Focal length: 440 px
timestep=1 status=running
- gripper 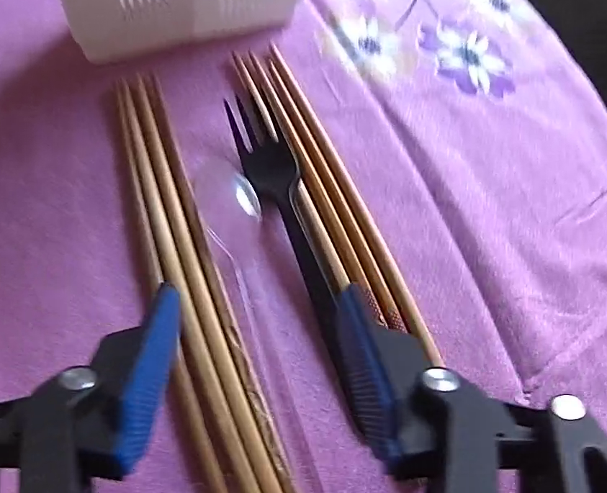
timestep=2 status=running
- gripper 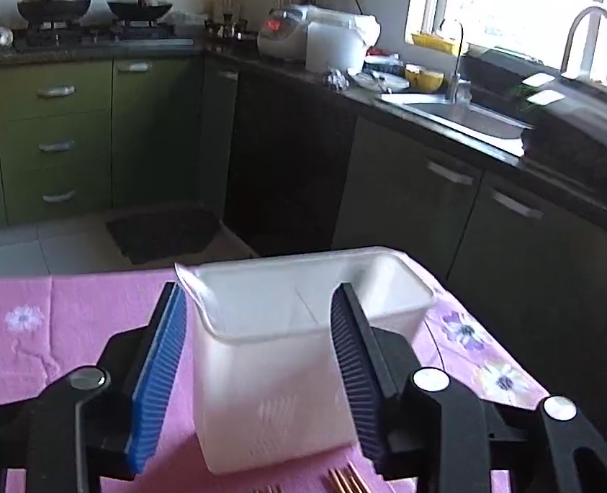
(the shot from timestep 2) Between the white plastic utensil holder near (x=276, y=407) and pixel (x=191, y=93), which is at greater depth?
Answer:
pixel (x=191, y=93)
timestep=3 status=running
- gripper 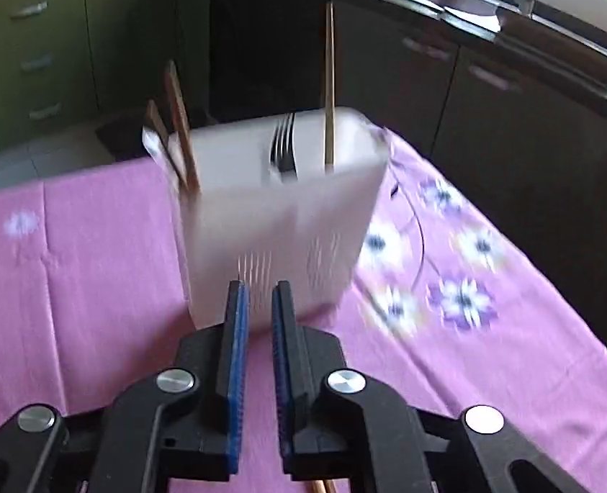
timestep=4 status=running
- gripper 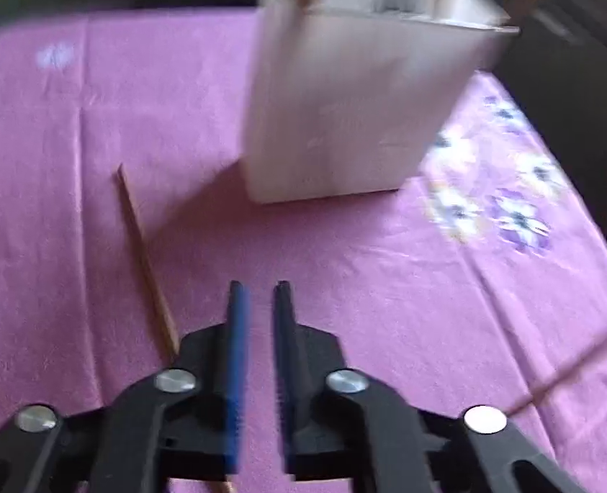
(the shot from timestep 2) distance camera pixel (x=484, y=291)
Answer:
roughly 983 mm
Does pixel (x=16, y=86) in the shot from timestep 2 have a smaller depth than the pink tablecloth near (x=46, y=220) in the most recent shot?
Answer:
no
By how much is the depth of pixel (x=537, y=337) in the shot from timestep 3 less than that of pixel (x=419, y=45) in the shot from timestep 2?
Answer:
1164 mm
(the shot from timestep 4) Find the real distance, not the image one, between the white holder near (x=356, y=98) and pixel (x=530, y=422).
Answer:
roughly 251 mm
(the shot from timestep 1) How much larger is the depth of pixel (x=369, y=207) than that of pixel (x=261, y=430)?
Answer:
roughly 44 mm
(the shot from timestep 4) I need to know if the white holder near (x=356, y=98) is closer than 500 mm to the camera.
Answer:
yes
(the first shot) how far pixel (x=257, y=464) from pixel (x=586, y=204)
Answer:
roughly 241 mm
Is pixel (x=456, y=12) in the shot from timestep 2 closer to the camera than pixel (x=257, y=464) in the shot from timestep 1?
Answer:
no
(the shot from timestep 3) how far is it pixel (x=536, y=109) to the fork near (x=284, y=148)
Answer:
roughly 731 mm
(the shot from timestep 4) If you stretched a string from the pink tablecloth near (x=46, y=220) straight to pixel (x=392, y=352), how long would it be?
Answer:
roughly 243 mm
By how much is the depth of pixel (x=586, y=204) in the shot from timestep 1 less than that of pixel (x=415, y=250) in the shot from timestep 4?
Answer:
82 mm
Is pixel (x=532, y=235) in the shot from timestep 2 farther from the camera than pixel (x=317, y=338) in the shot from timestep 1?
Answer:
yes
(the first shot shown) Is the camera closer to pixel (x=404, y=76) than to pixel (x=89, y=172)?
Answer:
no
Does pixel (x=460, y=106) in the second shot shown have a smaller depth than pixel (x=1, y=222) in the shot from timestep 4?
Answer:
no
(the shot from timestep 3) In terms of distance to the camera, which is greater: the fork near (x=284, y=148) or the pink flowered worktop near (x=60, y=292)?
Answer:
the pink flowered worktop
